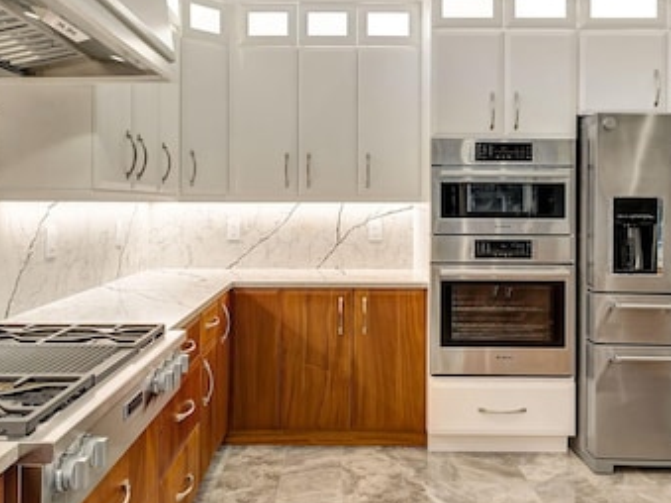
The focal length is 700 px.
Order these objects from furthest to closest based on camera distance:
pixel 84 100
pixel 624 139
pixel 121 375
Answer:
pixel 624 139
pixel 84 100
pixel 121 375

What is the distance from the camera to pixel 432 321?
374 centimetres

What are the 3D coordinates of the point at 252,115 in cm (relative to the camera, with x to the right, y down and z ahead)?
(-48, -79, 401)

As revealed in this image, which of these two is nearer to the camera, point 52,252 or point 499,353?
point 52,252

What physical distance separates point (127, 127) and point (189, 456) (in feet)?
4.55

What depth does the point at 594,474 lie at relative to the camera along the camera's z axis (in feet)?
11.7

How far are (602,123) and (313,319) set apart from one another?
5.92ft

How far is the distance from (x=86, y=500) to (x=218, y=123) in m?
2.72

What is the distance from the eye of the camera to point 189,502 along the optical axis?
2929mm

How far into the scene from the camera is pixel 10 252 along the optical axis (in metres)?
2.61

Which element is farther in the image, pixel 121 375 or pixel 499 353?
pixel 499 353

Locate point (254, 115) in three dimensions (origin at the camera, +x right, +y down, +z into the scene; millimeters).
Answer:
(-470, -788, 4009)

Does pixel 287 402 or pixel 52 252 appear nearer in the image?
pixel 52 252

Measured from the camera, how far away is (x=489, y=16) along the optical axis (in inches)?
143

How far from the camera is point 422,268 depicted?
409 centimetres

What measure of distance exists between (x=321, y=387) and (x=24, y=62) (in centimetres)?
229

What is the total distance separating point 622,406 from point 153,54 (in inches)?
112

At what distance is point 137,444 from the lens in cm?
200

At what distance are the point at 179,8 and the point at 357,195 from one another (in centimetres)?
142

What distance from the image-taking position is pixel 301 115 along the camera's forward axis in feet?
13.2

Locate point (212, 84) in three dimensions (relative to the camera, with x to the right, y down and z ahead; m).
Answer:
(-0.70, -0.96, 3.96)

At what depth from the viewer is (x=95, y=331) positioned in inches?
89.0

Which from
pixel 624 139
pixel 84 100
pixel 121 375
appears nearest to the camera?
pixel 121 375
